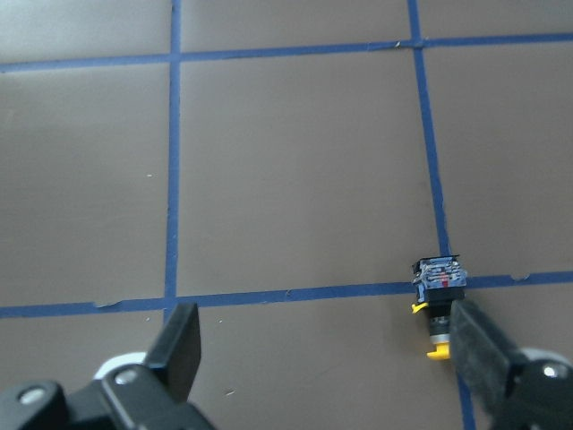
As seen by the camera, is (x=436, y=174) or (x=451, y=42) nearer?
(x=436, y=174)

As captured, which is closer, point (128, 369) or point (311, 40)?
point (128, 369)

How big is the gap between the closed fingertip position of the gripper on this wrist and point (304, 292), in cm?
19.6

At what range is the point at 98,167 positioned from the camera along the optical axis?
0.38 meters

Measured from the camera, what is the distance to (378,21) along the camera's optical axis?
1.382 feet

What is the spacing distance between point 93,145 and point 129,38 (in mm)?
116

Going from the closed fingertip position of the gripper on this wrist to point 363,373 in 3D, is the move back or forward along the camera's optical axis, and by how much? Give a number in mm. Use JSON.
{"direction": "forward", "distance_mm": 178}

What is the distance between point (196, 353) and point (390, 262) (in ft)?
0.81

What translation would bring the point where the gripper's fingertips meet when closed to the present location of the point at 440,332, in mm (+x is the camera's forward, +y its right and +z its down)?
(160, 101, 52)

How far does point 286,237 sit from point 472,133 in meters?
0.20

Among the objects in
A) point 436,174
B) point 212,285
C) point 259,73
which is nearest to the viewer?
point 212,285

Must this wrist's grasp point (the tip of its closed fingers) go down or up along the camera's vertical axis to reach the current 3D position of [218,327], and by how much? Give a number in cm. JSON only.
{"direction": "down", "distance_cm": 5.5}

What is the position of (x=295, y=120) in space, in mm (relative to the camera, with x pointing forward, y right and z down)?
(394, 2, -88)

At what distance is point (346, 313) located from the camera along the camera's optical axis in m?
0.35

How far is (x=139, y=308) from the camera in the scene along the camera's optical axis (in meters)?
0.35

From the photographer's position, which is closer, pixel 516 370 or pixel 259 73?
pixel 516 370

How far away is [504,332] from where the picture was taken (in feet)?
1.14

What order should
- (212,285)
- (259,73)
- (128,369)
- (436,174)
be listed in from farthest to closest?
(259,73), (436,174), (212,285), (128,369)

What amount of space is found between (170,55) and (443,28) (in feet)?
0.90

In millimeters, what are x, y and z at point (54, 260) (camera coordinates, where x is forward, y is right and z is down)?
(359, -206, 40)

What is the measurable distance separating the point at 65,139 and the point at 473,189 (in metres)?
0.38

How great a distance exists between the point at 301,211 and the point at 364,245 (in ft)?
0.21

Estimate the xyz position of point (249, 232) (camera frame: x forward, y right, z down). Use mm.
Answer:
(367, -39, 17)

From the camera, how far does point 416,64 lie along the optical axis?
0.41 m

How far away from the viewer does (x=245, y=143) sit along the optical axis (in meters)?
0.39

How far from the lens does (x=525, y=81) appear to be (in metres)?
0.41

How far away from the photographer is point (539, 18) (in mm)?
424
